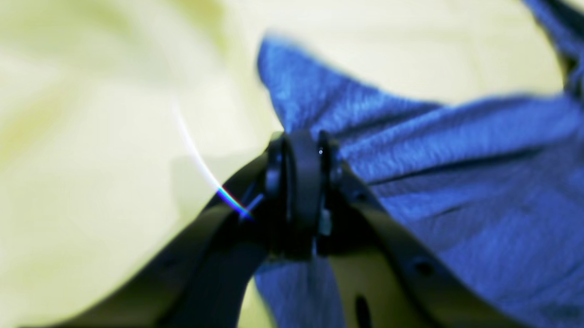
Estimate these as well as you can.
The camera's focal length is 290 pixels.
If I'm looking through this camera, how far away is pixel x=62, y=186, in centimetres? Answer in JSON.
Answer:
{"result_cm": 17.3}
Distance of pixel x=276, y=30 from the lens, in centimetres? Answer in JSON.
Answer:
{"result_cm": 23.9}
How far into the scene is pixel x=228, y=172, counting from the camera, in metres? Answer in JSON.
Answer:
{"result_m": 0.201}
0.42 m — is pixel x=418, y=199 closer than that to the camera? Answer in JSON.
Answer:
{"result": true}
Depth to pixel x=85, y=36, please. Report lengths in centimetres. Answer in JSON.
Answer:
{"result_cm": 19.7}
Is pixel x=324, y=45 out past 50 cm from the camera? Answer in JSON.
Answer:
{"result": false}
